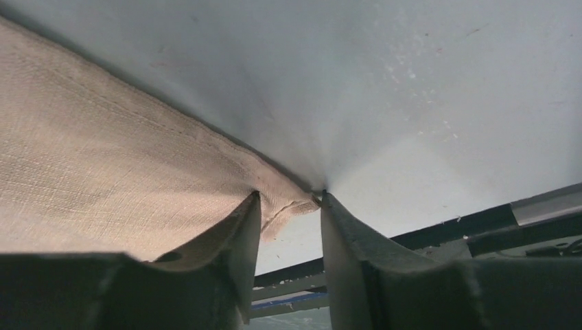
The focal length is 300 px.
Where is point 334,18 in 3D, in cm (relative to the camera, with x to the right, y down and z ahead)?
(1.1, -3.8, 7.6)

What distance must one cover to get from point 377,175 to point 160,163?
0.312 feet

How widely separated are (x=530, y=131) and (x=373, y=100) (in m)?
0.067

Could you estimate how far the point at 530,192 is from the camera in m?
0.152

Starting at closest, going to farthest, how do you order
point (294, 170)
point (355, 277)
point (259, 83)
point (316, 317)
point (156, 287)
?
1. point (156, 287)
2. point (355, 277)
3. point (259, 83)
4. point (294, 170)
5. point (316, 317)

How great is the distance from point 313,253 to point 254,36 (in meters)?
0.176

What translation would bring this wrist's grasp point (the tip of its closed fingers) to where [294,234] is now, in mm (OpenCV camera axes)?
(2, 28, 41)

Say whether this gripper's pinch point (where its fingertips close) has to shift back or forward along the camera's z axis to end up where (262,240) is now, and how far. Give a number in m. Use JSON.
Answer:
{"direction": "forward", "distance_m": 0.040}

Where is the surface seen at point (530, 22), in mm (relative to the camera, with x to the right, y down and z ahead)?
(63, -38, 78)

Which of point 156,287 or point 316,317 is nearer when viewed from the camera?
point 156,287

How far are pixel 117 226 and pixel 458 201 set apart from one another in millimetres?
191

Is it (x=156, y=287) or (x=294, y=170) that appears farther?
(x=294, y=170)

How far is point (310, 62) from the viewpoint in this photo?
87 mm

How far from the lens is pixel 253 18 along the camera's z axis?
7.6 cm

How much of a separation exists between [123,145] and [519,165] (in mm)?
168

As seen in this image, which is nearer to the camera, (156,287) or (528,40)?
(156,287)

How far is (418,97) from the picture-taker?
3.88 inches

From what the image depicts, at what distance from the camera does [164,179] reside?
13.2cm

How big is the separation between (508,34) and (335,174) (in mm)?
79

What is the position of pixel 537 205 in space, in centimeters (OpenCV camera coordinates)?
(13.8, 2.3, 16.5)

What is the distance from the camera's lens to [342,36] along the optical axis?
0.262ft

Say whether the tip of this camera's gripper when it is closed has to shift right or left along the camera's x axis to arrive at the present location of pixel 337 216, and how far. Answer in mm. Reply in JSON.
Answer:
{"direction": "right", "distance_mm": 18}

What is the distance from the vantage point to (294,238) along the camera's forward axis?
0.196 metres

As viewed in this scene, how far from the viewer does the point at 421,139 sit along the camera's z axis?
11.6 cm

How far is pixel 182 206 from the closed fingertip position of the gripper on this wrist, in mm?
56

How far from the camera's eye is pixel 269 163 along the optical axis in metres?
0.127

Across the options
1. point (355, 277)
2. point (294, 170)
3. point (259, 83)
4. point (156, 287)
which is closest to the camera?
point (156, 287)
